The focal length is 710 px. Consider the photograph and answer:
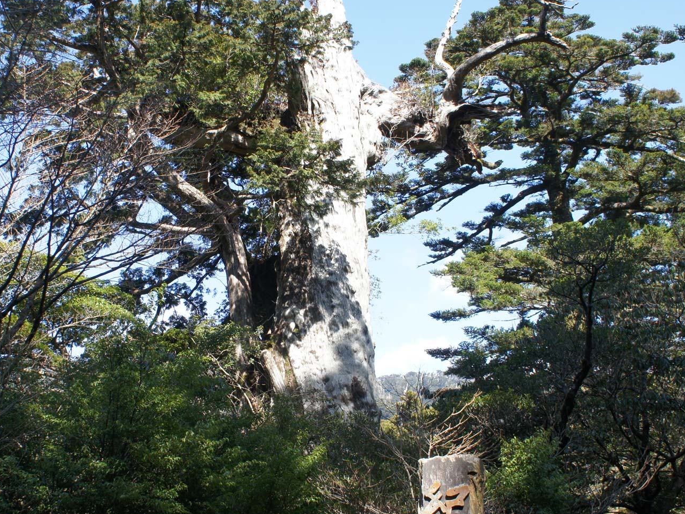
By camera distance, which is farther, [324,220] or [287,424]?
[324,220]

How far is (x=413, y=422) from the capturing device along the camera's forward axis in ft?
25.7

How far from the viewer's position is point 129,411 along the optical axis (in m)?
6.83

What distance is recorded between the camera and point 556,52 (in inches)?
722

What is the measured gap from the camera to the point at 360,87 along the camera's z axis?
1694 centimetres

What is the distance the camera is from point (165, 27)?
12.3 m

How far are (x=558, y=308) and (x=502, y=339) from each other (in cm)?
141

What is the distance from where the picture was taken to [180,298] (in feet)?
56.1

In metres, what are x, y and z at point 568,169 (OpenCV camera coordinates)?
(5.77, -2.21, 18.61)

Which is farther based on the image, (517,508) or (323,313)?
(323,313)

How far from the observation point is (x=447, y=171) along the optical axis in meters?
19.6

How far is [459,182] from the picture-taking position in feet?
64.8

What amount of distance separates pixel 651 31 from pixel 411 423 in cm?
1337

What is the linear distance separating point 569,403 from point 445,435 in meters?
1.98

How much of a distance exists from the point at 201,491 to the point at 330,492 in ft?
4.41

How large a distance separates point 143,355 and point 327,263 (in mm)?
6342

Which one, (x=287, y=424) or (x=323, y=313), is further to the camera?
(x=323, y=313)

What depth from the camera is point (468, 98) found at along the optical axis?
64.8 feet

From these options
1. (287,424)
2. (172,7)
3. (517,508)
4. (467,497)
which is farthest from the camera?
(172,7)

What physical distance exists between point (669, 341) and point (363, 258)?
6245 millimetres

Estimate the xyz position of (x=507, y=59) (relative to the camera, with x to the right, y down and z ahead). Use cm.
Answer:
(414, -494, 1840)

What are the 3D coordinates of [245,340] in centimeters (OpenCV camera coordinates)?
(-172, 147, 1255)

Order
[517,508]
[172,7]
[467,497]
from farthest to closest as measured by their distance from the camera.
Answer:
[172,7]
[517,508]
[467,497]
